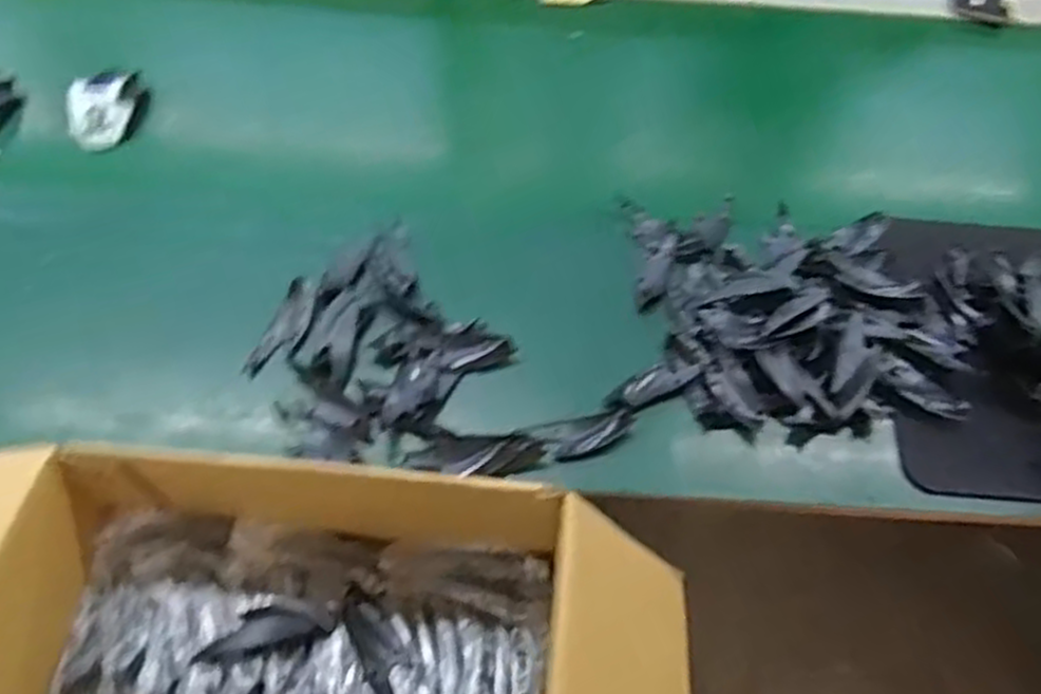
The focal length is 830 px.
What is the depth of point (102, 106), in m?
0.895
